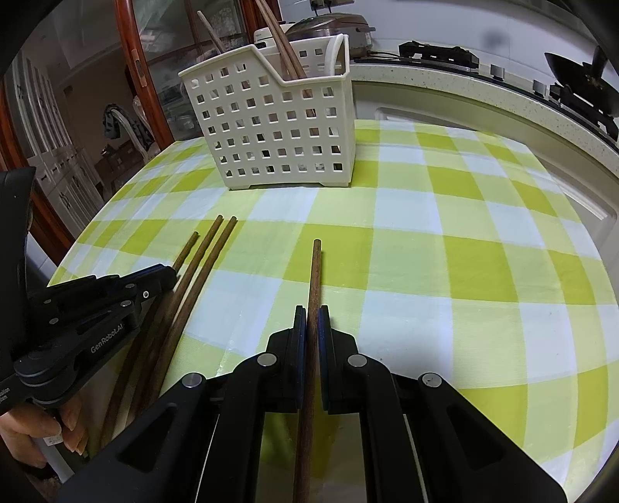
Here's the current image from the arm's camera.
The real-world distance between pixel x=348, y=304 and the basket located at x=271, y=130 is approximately six inches.
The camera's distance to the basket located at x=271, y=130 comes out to eight inches.
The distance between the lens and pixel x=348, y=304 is six inches.
